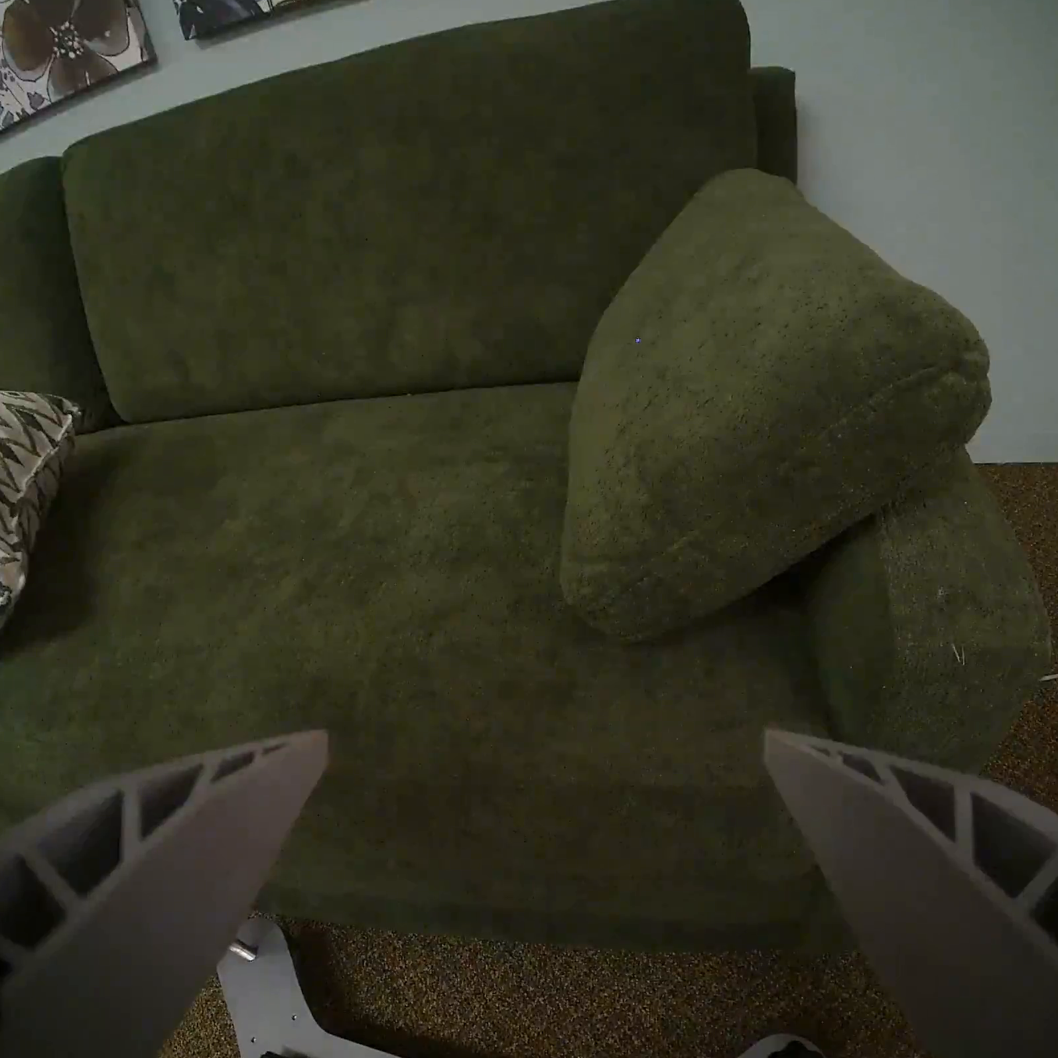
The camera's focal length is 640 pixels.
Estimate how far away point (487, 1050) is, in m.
0.737
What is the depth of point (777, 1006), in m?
0.720
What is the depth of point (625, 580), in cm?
40.5
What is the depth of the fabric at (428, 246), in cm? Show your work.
Real span: about 44.0 cm
Edge pixels: (394, 43), (453, 387)
Apparent span = sqrt((453 - 394)^2 + (387 - 43)^2) = 349 px
Distance = focal length * real span / apparent span = 640 * 44.0 / 349 = 80.7 cm
